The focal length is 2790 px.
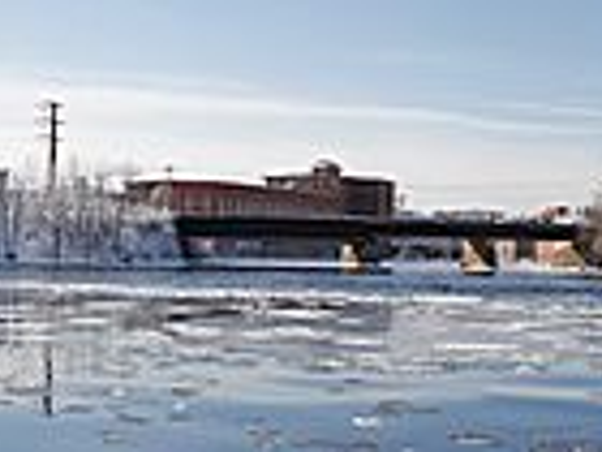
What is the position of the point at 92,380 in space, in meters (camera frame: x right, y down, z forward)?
(-1.30, 0.98, 18.20)

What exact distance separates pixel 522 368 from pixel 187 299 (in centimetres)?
2594

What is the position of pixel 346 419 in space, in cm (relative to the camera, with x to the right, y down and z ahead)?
(24, 99, 1448)

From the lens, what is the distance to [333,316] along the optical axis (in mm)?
34198

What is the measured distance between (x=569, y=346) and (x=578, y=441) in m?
10.9

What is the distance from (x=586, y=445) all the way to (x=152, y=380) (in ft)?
19.1

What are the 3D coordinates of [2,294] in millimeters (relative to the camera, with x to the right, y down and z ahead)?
(-4874, 1143, 47795)

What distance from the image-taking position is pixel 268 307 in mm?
39146

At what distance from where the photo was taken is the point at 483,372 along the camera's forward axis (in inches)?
752

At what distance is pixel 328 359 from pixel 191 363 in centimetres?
116

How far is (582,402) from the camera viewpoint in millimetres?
15717

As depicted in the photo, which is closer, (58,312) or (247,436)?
(247,436)

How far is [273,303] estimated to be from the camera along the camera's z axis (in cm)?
4215

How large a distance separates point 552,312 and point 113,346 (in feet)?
45.3

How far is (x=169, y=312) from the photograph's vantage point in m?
36.5

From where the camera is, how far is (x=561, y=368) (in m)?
19.7

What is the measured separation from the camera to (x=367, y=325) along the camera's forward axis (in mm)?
30582

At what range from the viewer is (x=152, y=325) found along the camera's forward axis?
30.6 metres

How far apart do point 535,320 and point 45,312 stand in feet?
23.0
